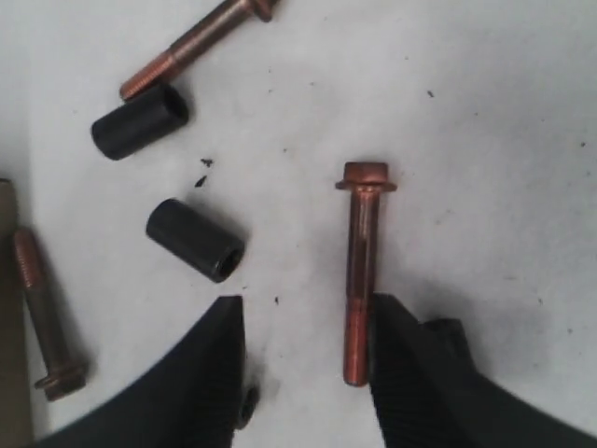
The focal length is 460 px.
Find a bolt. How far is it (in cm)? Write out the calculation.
Location: (363, 271)
Edge pixels: (366, 161), (366, 385)
Size in the image = 385 - 161 = 224 px
Actual size ≈ 7.6 cm
Depth = focal length · actual size / size in the image = 460 · 7.6 / 224 = 15.6 cm
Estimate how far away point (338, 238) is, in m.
0.167
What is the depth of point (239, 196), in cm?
18.0
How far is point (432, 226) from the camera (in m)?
0.157
